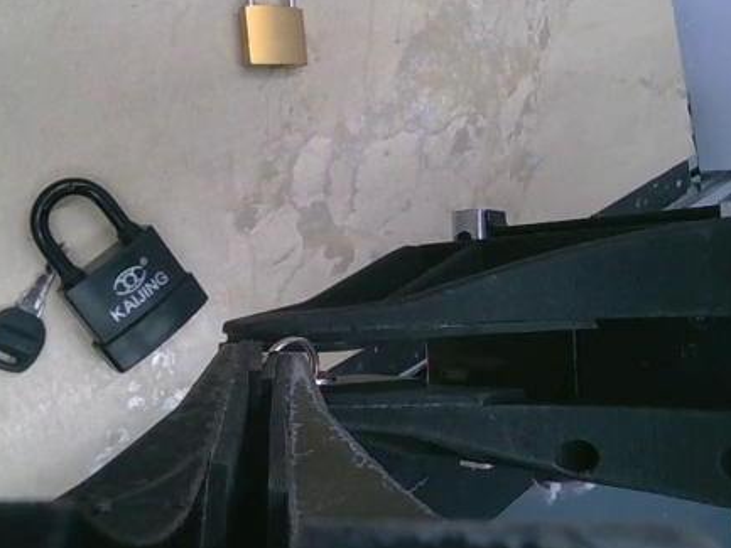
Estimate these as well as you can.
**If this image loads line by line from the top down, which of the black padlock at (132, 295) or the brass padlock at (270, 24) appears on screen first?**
The brass padlock.

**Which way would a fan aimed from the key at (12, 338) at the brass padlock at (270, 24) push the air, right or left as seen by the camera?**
Right.

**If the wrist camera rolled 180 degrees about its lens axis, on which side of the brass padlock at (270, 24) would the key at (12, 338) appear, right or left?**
Right.

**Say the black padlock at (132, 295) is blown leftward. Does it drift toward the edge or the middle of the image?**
The edge.

